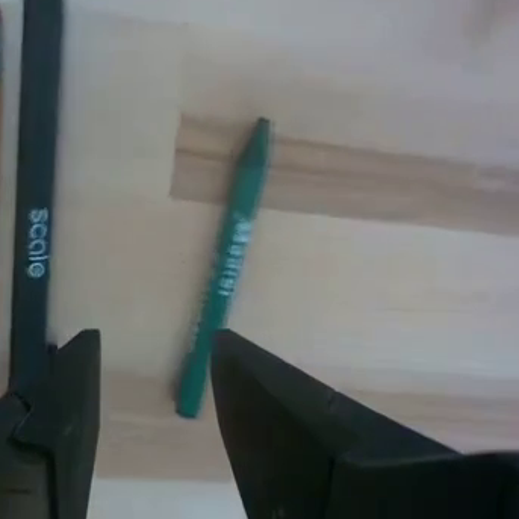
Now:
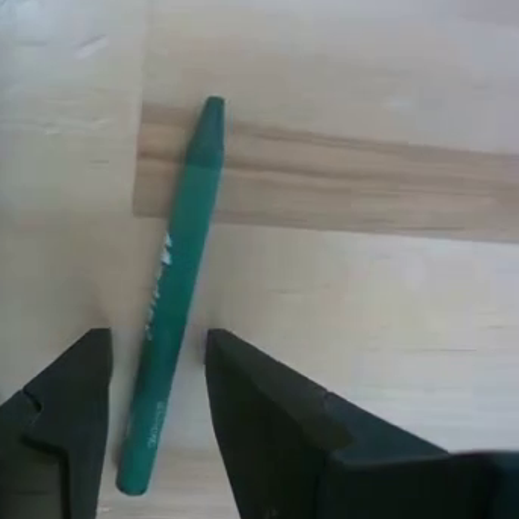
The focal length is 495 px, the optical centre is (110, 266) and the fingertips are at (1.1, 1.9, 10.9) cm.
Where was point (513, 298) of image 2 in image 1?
[455, 270]
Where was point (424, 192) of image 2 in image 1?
[389, 189]
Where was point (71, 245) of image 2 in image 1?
[126, 219]
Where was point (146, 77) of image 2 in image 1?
[184, 93]
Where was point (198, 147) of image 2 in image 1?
[250, 154]
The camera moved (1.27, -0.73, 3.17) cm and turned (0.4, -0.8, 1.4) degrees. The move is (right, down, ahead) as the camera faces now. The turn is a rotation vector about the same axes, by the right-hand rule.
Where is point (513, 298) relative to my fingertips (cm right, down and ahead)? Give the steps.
Same point in image 1: (455, 270)
Lens distortion: small
Without the rotation = (455, 270) rotated by (-0.4, 0.8, -1.4) degrees = (465, 265)
Parallax in x = 465 − 513 = -48 px
Pixels from centre = 465 − 110 = 355 px
Depth = (focal length × move right − pixels from centre × move ahead) / parallax = (495 × 1.27 − 355 × 3.17) / (-48) = (628.65 − 1125.35) / (-48) = -496.7 / (-48) = 10.3 cm
Right of the camera = (x − centre x) × depth / focal length = (513 − 110) × 10.3 / 495 = 8.4 cm
Down from the camera = (y − centre y) × depth / focal length = (298 − 266) × 10.3 / 495 = 0.7 cm
Offset = (right, down, depth) − fingertips = (8.4, 0.7, 10.3) − (1.1, 1.9, 10.9) = (7.3, -1.2, -0.6) cm
Between the fingers? no
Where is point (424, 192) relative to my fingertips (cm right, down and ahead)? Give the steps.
Same point in image 1: (389, 189)
Lens distortion: small
Without the rotation = (389, 189) rotated by (-0.4, 0.8, -1.4) degrees = (396, 185)
Parallax in x = 396 − 424 = -28 px
Pixels from centre = 396 − 110 = 286 px
Depth = (focal length × move right − pixels from centre × move ahead) / parallax = (495 × 1.27 − 286 × 3.17) / (-28) = (628.65 − 906.62) / (-28) = -277.97 / (-28) = 9.9 cm
Right of the camera = (x − centre x) × depth / focal length = (424 − 110) × 9.9 / 495 = 6.3 cm
Down from the camera = (y − centre y) × depth / focal length = (192 − 266) × 9.9 / 495 = -1.5 cm
Offset = (right, down, depth) − fingertips = (6.3, -1.5, 9.9) − (1.1, 1.9, 10.9) = (5.2, -3.4, -1.0) cm
Between the fingers? no
